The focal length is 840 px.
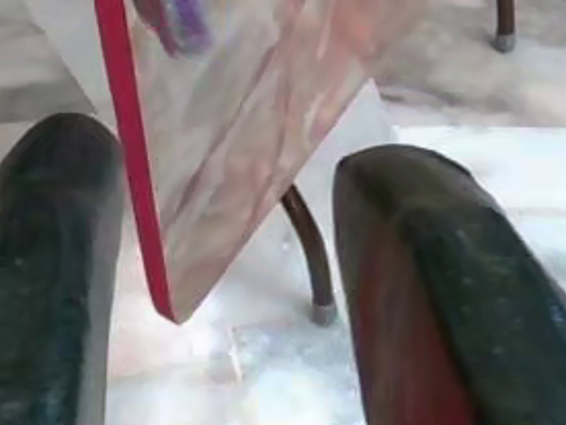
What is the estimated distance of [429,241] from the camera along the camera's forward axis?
7.5cm

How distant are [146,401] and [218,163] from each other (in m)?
0.354

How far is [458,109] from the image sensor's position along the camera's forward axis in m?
1.021

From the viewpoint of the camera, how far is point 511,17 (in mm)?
1029

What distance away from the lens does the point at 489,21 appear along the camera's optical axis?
3.617 ft

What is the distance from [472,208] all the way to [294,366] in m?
0.772

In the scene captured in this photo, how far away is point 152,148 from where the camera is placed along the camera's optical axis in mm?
430

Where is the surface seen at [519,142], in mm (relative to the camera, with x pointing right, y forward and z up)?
(268, 1001, 82)

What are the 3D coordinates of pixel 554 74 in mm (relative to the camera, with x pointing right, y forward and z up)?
(328, 1062, 170)

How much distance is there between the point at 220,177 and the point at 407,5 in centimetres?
32.2

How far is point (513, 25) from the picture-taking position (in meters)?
1.047

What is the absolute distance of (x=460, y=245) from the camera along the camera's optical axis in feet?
0.237

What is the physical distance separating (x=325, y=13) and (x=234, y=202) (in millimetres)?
146

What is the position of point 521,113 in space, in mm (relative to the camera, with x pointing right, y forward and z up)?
(278, 1024, 118)

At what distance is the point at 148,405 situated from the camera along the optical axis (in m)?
0.798

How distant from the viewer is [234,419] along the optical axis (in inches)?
31.45

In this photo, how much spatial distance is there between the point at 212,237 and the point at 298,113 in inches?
4.69
